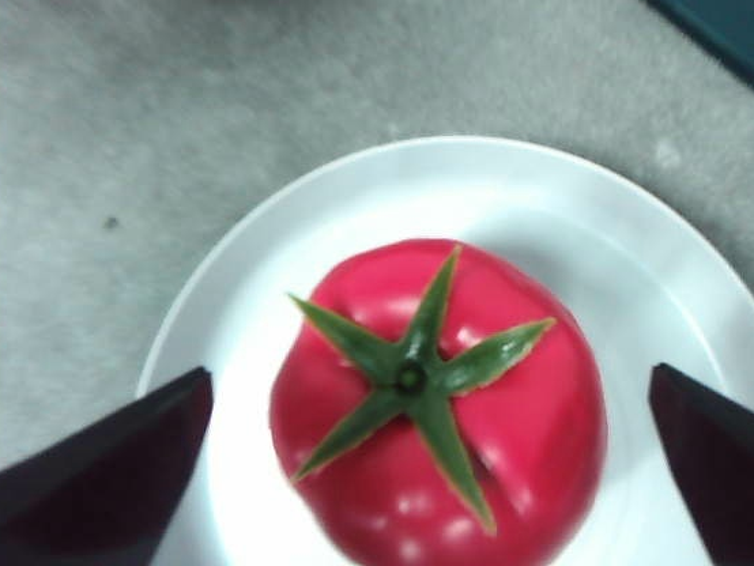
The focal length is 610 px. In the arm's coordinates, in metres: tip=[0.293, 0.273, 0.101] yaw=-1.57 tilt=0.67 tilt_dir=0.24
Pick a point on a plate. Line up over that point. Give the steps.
Plate: at (667, 267)
Where the gripper would land: (436, 384)
Gap right in the picture ≈ 0.058 m
Gap up in the picture ≈ 0.035 m
Picture right, in the arm's axes = (cos(yaw), sin(yaw)) = (cos(-1.57), sin(-1.57)) = (0.001, -1.000)
Picture up, in the arm's axes = (-sin(yaw), cos(yaw)) = (1.000, 0.001)
Move = gap right × picture right + gap up × picture up = 0.058 × (0.001, -1.000) + 0.035 × (1.000, 0.001) = (0.035, -0.058) m
New position = tip + move = (0.293, 0.273) + (0.035, -0.058) = (0.328, 0.215) m
Length of the move = √(0.035² + (-0.058)²) = 0.068 m
Already lined up (within 0.02 m)? 0.068 ≥ 0.02, so no
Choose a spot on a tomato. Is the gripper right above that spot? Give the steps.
Tomato: at (441, 403)
Where the gripper would land: (436, 384)
Gap right in the picture ≈ 0.001 m
Gap up in the picture ≈ -0.004 m
Picture right, in the arm's axes = (cos(yaw), sin(yaw)) = (cos(-1.57), sin(-1.57)) = (0.001, -1.000)
Picture up, in the arm's axes = (-sin(yaw), cos(yaw)) = (1.000, 0.001)
Move = gap right × picture right + gap up × picture up = 0.001 × (0.001, -1.000) + (-0.004) × (1.000, 0.001) = (-0.004, -0.001) m
New position = tip + move = (0.293, 0.273) + (-0.004, -0.001) = (0.289, 0.272) m
Length of the move = √((-0.004)² + (-0.001)²) = 0.004 m
Lined up (within 0.02 m)? 0.004 < 0.02, so yes
